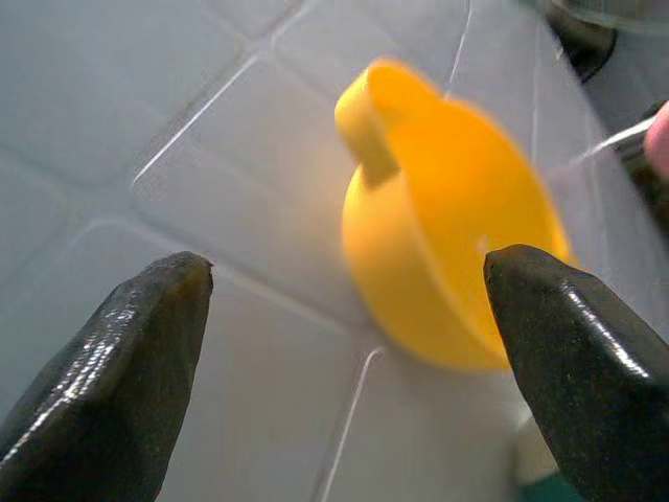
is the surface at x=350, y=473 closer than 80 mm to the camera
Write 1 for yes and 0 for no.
0
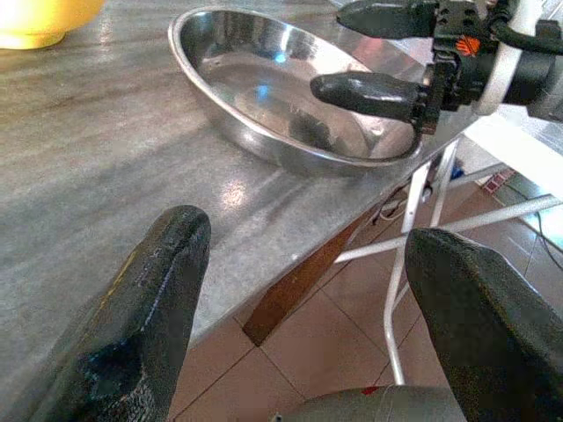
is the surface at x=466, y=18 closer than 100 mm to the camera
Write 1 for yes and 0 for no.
0
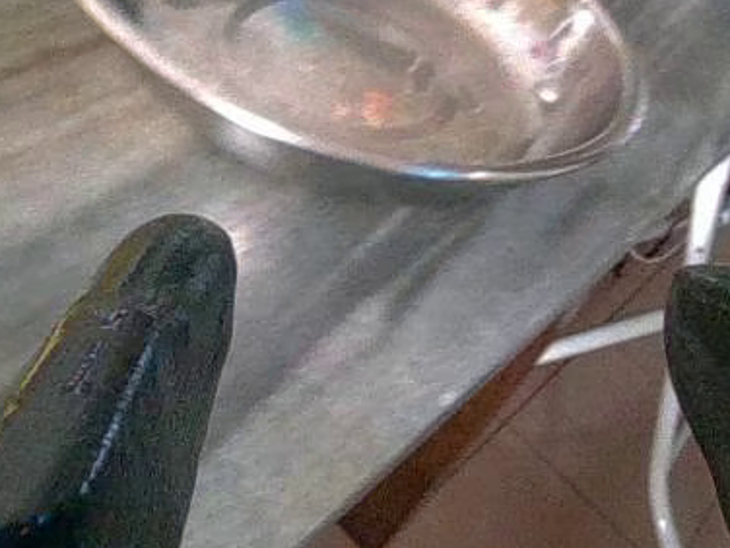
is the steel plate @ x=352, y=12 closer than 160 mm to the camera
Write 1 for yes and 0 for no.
0
